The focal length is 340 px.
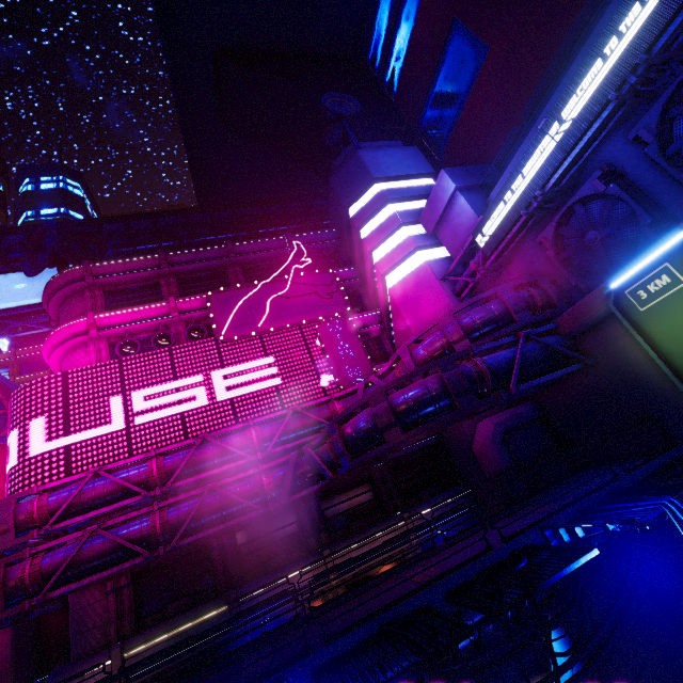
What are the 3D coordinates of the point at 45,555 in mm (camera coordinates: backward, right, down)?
(-14883, -12906, 9325)

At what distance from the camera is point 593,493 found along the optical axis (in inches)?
411

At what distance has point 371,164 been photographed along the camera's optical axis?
28.2 m

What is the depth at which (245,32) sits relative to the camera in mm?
41469

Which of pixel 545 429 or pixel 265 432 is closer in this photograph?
pixel 545 429

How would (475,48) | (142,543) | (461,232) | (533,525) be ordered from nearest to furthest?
(533,525)
(142,543)
(461,232)
(475,48)

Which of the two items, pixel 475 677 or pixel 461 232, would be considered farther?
pixel 461 232

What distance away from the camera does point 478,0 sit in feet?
80.7

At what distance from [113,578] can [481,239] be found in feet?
85.4

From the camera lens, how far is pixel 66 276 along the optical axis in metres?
24.5

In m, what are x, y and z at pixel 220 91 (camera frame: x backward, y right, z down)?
(-45.44, -16.12, -33.30)

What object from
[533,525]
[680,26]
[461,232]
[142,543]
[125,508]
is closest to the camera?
[533,525]

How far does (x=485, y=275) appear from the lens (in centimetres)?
2155

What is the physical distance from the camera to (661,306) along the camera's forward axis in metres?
11.0

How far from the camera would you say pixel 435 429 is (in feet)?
46.3

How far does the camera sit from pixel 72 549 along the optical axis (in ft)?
49.3

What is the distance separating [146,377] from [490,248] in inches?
839

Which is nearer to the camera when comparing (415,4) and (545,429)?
(545,429)

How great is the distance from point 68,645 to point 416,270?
1146 inches

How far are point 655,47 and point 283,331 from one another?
2115 cm

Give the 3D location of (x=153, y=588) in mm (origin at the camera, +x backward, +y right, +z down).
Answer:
(-17562, -9687, 12705)

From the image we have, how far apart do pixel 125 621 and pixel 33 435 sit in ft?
34.9

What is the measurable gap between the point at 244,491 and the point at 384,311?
15916 mm
